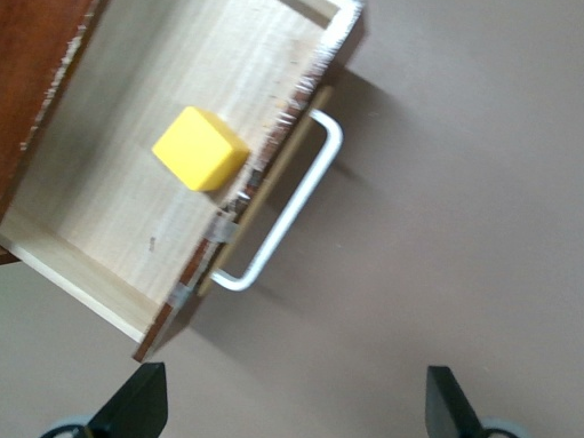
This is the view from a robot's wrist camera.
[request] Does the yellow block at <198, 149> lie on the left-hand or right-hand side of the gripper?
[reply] left
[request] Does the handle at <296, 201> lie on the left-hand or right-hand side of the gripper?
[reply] left
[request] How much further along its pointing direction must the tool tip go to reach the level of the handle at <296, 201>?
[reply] 8.0 inches
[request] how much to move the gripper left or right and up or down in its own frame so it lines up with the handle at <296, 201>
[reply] 0.6 inches left, then 1.9 inches up
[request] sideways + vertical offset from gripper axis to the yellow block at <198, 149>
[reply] 3.5 inches left, then 3.5 inches up
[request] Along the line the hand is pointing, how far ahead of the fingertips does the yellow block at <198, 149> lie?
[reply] 7.6 inches
